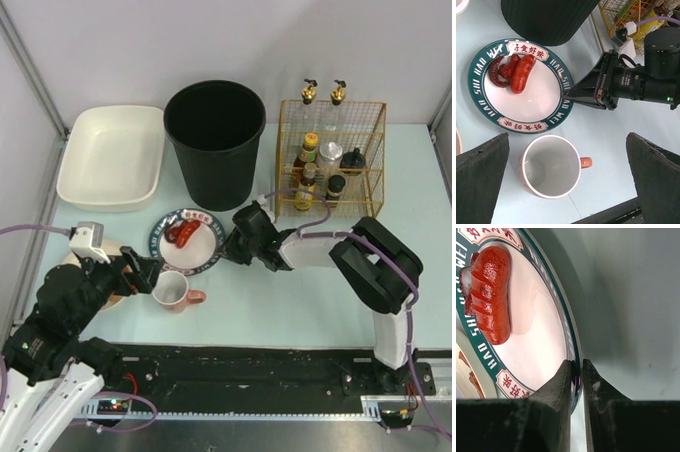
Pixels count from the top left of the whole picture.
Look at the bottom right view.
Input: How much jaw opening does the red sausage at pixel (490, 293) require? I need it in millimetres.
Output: About 33 mm
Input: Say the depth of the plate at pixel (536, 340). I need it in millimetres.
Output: About 181 mm
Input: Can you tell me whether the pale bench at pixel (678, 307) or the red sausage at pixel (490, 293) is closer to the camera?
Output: The pale bench
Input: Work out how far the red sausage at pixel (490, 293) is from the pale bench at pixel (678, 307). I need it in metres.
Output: About 0.138 m
